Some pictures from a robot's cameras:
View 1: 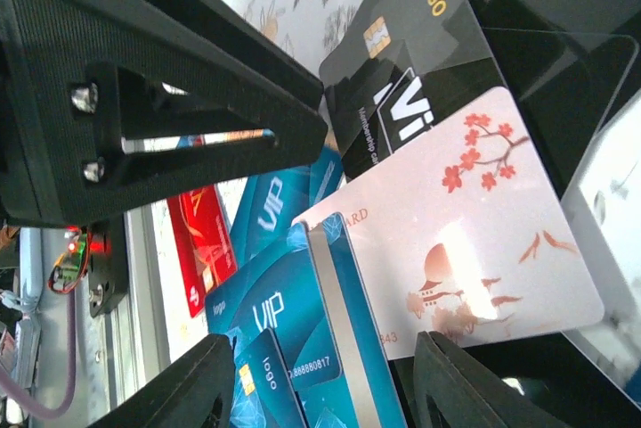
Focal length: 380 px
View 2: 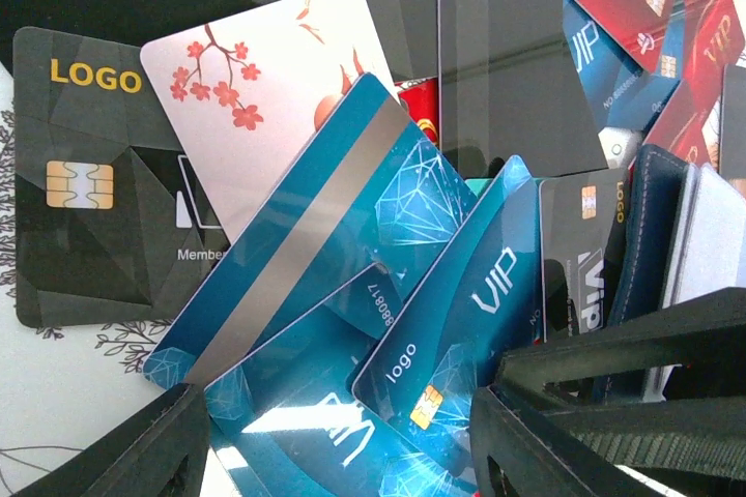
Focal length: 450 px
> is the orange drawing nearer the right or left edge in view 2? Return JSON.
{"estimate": "left"}
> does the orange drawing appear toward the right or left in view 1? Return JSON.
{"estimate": "right"}
